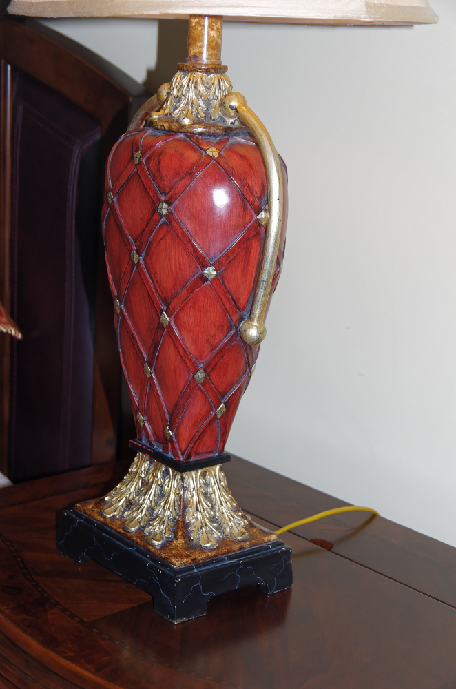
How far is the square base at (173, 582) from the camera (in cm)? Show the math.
Edges: (57, 548), (292, 584)
True size ≈ 23.8 cm
Size in the image = √((292 − 57)² + (584 − 548)²) = 238 px
Focal length ≈ 1140 px
Distance = focal length × true size ÷ size in the image = 1140 × 23.8 ÷ 238 = 114.0 cm
